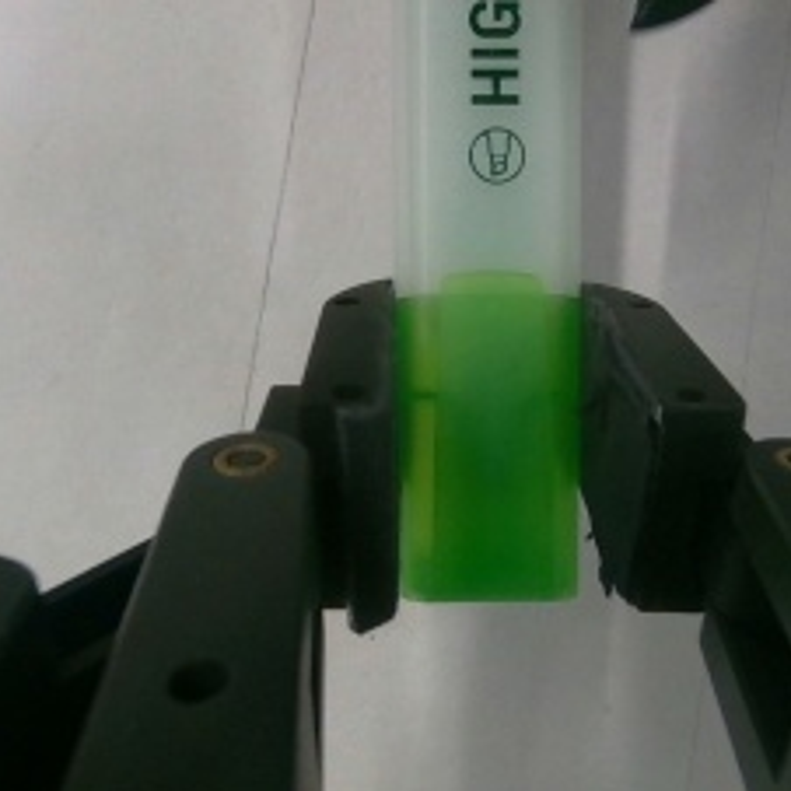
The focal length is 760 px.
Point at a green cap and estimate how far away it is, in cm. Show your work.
Location: (488, 435)
Opposite edges: (490, 274), (490, 600)
Size in pixels = 600 - 274 = 326 px
Real size: about 3.9 cm
Distance = focal length * real size / size in pixels = 760 * 3.9 / 326 = 9.1 cm
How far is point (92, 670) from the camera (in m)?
0.068
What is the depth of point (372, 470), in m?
0.077
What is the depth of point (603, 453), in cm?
8.8
